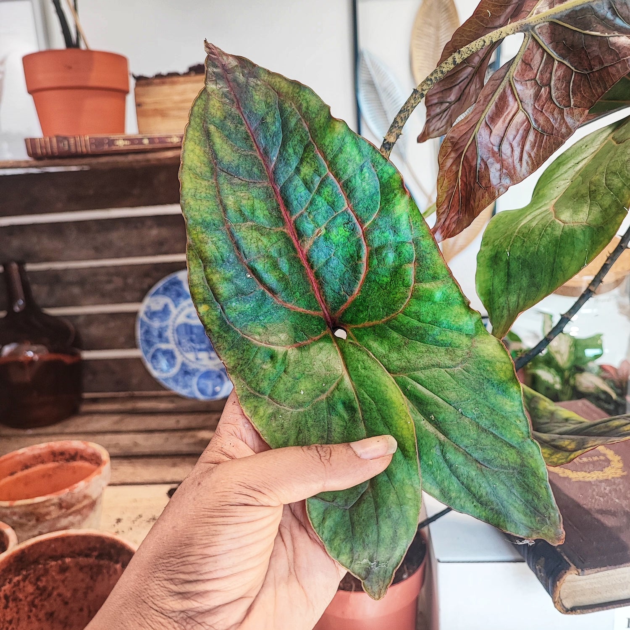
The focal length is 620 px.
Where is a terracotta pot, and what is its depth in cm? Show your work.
Pixel: (77, 90)
Edges: (24, 74), (124, 104)
Size in the image = sqrt((124 - 24)**2 + (104 - 74)**2) = 104 px
Actual size ~ 12.7 cm
Distance from the camera = focal length * actual size / size in the image = 620 * 12.7 / 104 = 75.7 cm
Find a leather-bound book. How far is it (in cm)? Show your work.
Pixel: (99, 145)
Edges: (26, 147), (181, 140)
Size in the image = sqrt((181 - 26)**2 + (147 - 140)**2) = 155 px
Actual size ~ 18.6 cm
Distance from the camera = focal length * actual size / size in the image = 620 * 18.6 / 155 = 74.4 cm
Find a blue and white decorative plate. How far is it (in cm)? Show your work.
Pixel: (178, 342)
Edges: (154, 287), (203, 399)
Size in the image = sqrt((203 - 154)**2 + (399 - 287)**2) = 122 px
Actual size ~ 18.3 cm
Distance from the camera = focal length * actual size / size in the image = 620 * 18.3 / 122 = 93.0 cm
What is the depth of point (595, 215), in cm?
39.7
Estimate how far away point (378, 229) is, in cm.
36.3
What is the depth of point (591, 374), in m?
0.654
